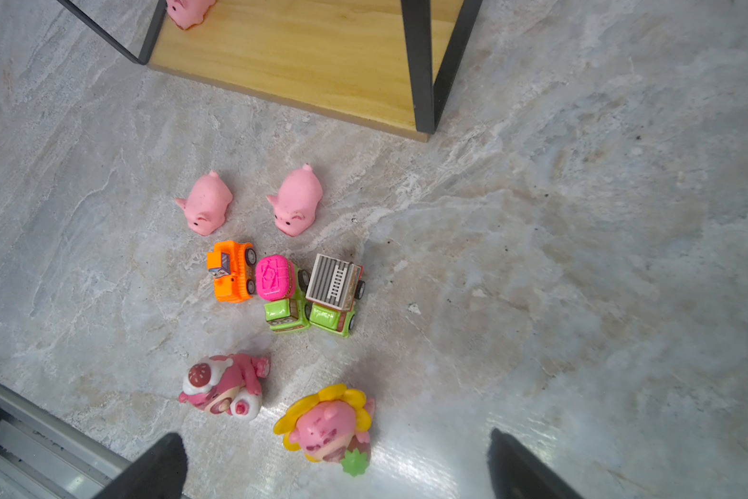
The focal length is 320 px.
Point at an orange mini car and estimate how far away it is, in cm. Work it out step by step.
Pixel: (233, 258)
Edges: (231, 241), (231, 302)
Apparent span = 302 - 241 = 61 px
Actual span ≈ 4.4 cm
Distance from the camera = focal length · actual span / apparent span = 320 · 4.4 / 61 = 23.1 cm
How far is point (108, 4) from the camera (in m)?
0.35
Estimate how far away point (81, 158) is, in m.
0.34
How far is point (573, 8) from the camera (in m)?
0.21
